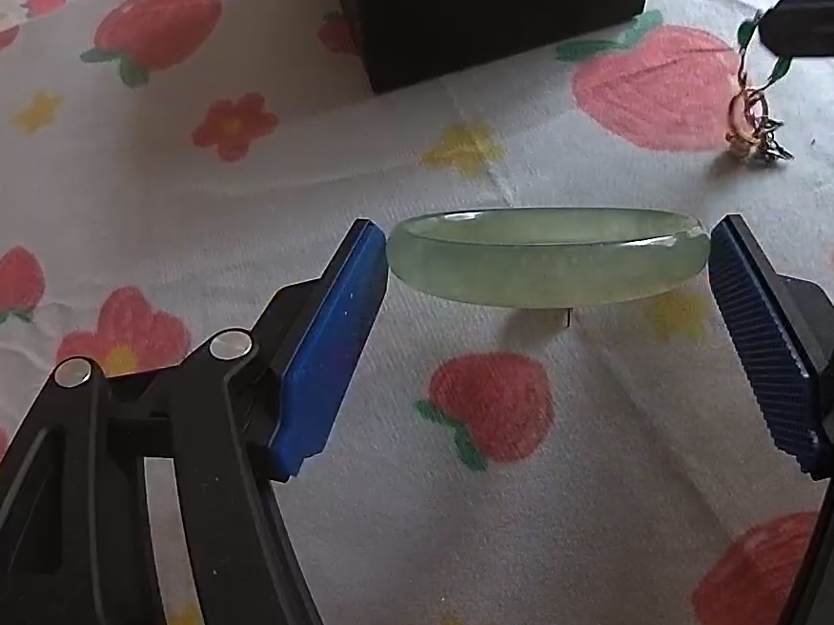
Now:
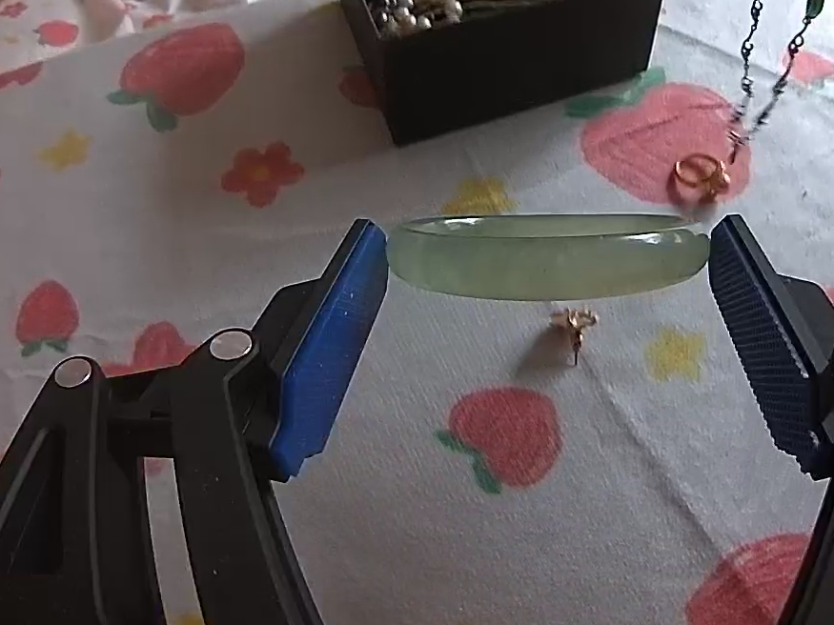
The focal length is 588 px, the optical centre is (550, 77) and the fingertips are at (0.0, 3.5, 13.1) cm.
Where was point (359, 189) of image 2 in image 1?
[336, 137]
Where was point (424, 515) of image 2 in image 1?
[402, 495]
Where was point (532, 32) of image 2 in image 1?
out of view
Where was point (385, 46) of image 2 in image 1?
out of view
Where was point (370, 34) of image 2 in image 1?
out of view
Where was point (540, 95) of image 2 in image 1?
[529, 37]
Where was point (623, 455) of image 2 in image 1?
[622, 427]
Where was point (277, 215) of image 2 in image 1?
[249, 169]
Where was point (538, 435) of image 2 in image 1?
[527, 405]
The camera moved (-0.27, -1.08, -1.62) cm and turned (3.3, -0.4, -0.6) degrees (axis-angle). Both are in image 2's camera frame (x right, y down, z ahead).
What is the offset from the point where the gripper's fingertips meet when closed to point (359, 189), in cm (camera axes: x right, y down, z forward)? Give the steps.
Match in image 1: (336, 137)
Lens distortion: too large to triangulate
Depth by eye ≈ 22.1 cm
Right of the camera ≈ -7.5 cm
Down from the camera ≈ 4.4 cm
Offset = (right, down, depth) - fingertips = (-7.5, 4.4, 22.1) - (0.0, 3.5, 13.1) = (-7.5, 0.9, 9.0) cm
Between the fingers? no
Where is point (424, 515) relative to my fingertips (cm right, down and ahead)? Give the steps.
Match in image 1: (402, 495)
Lens distortion: too large to triangulate
Depth by eye ≈ 13.0 cm
Right of the camera ≈ -3.6 cm
Down from the camera ≈ 12.5 cm
Offset = (right, down, depth) - fingertips = (-3.6, 12.5, 13.0) - (0.0, 3.5, 13.1) = (-3.6, 9.0, -0.1) cm
Between the fingers? no
